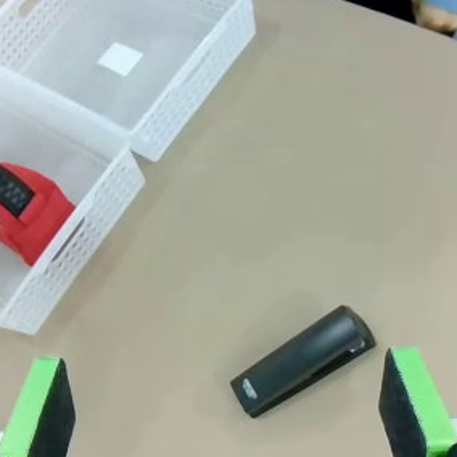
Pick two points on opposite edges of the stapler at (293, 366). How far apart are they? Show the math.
Physical size ≈ 11.5 cm
Endpoints: (238, 402), (363, 322)
Size in pixels = sqrt((363 - 238)^2 + (402 - 322)^2) = 148 px
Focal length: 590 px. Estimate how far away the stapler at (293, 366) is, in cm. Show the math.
Depth = focal length * physical size / size in pixels = 590 * 11.5 / 148 = 45.8 cm
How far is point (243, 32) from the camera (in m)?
0.609
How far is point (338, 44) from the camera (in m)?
0.606
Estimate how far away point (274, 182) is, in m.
0.554
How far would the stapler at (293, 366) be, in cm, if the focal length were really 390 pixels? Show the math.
Depth = focal length * physical size / size in pixels = 390 * 11.5 / 148 = 30.3 cm
